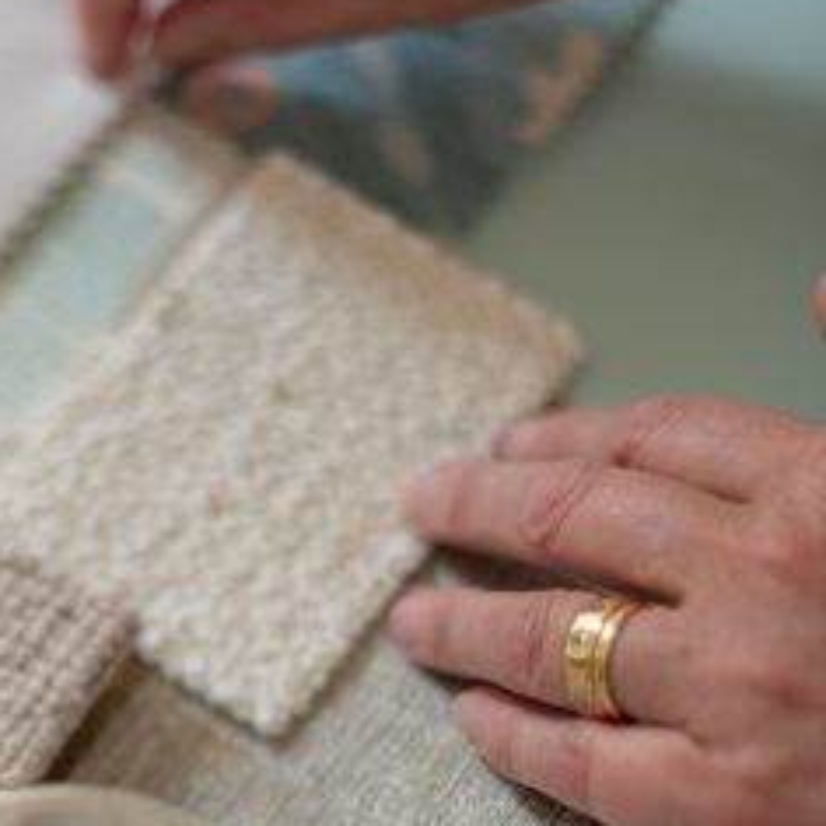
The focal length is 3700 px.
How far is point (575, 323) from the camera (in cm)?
67.8
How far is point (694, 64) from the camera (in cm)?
70.1
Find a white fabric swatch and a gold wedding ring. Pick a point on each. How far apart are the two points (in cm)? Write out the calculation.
White fabric swatch: at (271, 439), depth ~ 65.5 cm
Gold wedding ring: at (596, 656), depth ~ 58.9 cm
Gap in the image plane ~ 6.4 cm
Depth gap = 65.5 - 58.9 = 6.6 cm
Distance = sqrt(gap in the image plane**2 + depth gap**2) = sqrt(6.4**2 + 6.6**2) = 9.2 cm
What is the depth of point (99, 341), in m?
0.67
